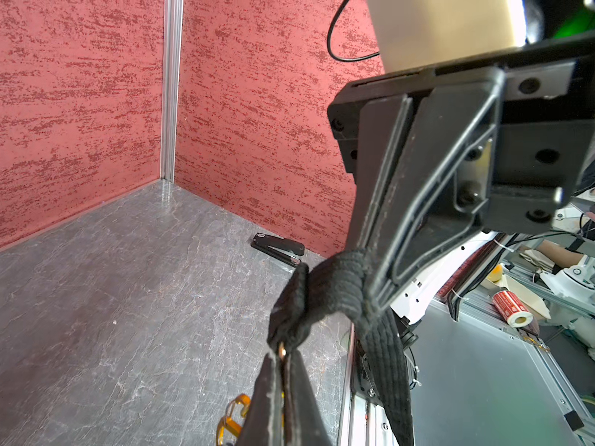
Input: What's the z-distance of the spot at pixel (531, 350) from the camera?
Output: 75.5 centimeters
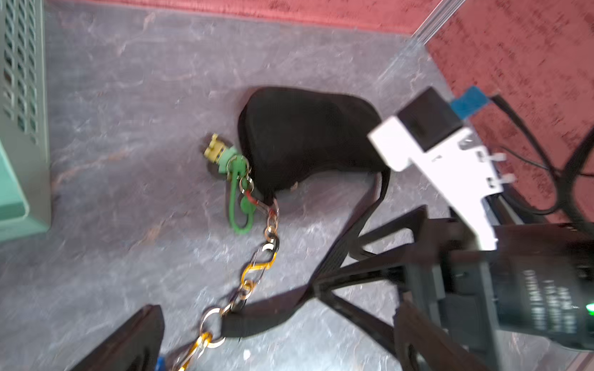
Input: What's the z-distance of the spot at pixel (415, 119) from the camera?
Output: 15.4 centimeters
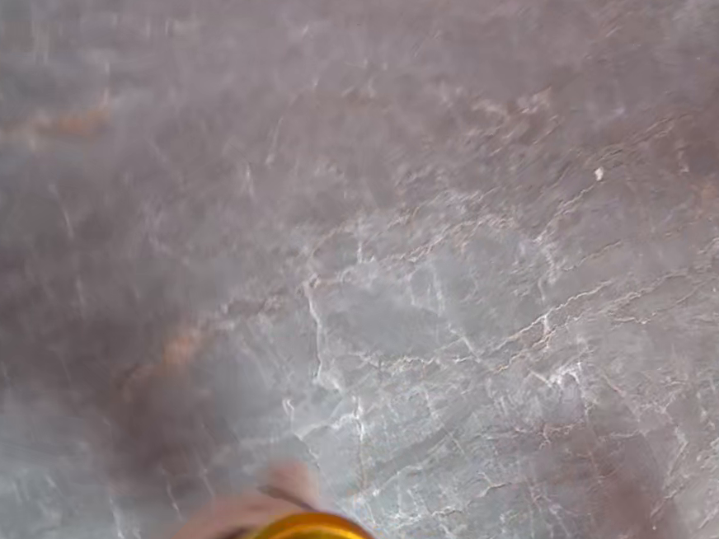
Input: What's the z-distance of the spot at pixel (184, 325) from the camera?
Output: 23.9 centimeters
